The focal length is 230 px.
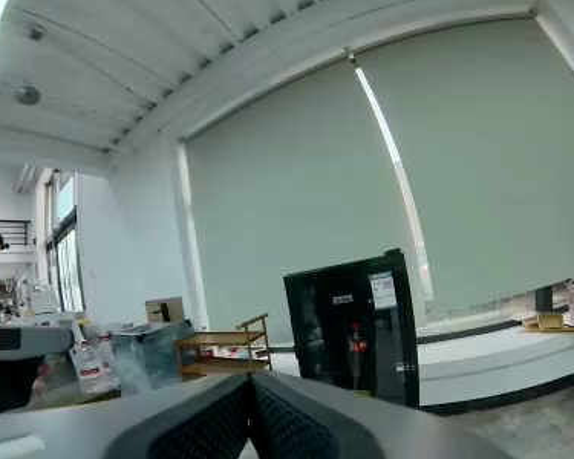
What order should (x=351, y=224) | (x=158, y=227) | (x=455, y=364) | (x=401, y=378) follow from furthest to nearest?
(x=158, y=227) → (x=351, y=224) → (x=455, y=364) → (x=401, y=378)

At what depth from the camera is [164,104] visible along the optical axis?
5.997 feet

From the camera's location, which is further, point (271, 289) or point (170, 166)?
point (170, 166)

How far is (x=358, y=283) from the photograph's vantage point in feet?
2.149

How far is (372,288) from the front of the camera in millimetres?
641

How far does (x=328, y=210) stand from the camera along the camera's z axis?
154.3 centimetres

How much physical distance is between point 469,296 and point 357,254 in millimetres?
723

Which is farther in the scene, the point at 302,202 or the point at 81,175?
the point at 81,175

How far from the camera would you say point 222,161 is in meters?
1.877

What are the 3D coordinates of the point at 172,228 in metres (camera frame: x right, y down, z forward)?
(-0.959, -0.024, 1.802)

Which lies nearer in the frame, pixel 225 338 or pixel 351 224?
pixel 225 338

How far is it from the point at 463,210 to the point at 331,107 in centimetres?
107.0

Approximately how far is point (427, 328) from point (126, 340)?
2.034 metres

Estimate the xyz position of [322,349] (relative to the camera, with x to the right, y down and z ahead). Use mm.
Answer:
(120, 376, 675)

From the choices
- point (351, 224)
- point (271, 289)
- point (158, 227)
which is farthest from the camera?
point (158, 227)

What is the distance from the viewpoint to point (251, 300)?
1692 millimetres

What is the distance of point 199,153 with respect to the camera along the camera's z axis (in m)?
1.982

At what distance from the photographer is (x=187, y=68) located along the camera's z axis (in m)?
1.640

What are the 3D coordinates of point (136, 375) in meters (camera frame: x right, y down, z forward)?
(-1.001, 0.977, 1.171)

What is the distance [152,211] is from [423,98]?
7.484ft

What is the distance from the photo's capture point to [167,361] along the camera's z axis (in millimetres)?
1290

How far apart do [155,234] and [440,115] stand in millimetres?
2340

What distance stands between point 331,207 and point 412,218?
50.7 centimetres
